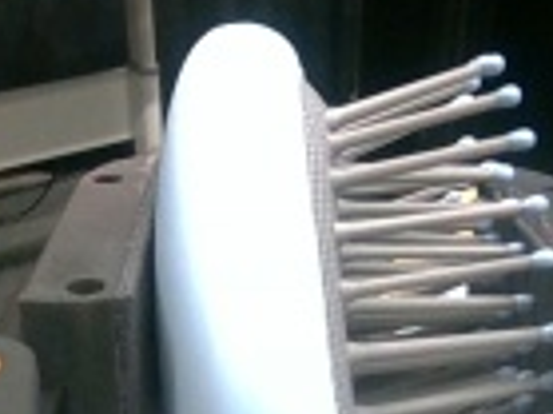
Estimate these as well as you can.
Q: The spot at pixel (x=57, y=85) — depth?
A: 68.2 inches
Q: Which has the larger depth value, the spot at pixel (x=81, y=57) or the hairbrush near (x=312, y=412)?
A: The spot at pixel (x=81, y=57)
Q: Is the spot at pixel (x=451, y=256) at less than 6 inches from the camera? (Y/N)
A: Y
